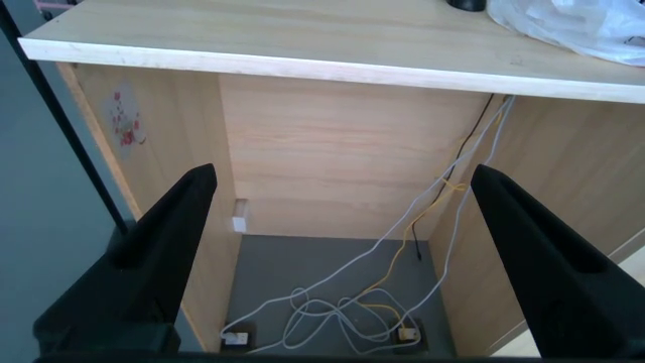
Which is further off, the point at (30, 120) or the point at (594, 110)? The point at (30, 120)
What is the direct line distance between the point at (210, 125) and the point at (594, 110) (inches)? 30.5 inches
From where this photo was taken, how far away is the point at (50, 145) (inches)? 57.3 inches
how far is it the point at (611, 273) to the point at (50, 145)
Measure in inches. 73.4 inches
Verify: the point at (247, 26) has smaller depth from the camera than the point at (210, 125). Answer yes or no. Yes
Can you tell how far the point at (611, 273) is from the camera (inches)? 3.2 inches
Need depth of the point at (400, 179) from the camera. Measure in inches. 42.9 inches
